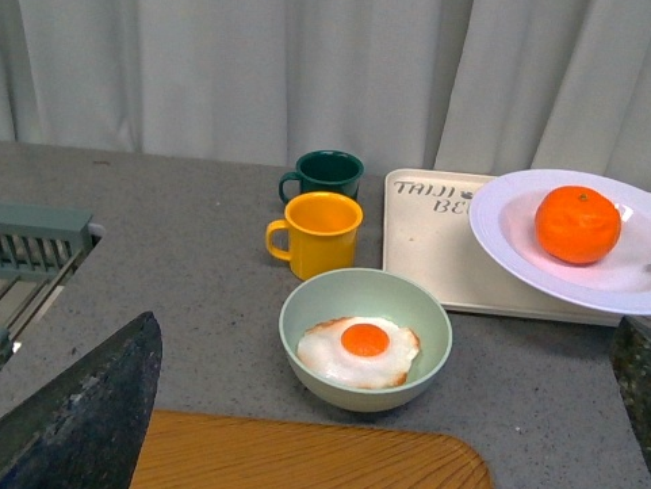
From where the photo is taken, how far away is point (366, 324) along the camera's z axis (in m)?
0.47

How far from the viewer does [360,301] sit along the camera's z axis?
480 mm

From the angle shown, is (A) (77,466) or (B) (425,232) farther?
(B) (425,232)

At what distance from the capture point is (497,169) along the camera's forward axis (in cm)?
72.8

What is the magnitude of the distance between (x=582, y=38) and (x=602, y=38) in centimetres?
2.3

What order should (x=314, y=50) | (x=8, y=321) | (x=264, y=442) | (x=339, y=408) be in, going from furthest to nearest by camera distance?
(x=314, y=50)
(x=8, y=321)
(x=339, y=408)
(x=264, y=442)

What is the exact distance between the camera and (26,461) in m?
0.07

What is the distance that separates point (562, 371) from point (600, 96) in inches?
14.10

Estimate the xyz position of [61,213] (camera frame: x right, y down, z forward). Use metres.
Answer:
(-0.308, -0.036, 0.630)

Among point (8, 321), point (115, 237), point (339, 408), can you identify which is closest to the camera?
point (339, 408)

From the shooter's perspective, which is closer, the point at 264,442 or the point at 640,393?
the point at 640,393

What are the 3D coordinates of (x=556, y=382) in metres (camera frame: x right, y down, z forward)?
(0.196, 0.117, 0.455)

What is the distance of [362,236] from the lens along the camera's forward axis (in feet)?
2.06

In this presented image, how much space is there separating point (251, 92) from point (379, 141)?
18.0 centimetres

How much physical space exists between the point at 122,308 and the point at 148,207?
0.600 feet

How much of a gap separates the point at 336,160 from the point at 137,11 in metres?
0.31

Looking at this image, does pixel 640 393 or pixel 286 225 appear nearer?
pixel 640 393

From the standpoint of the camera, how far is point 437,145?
0.73m

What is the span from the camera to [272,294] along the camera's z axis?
532 mm

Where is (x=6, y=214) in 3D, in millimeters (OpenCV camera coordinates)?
(-369, -35, 623)

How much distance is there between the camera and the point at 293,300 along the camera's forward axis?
1.455 ft

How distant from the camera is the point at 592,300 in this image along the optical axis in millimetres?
425

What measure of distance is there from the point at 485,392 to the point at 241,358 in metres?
0.20
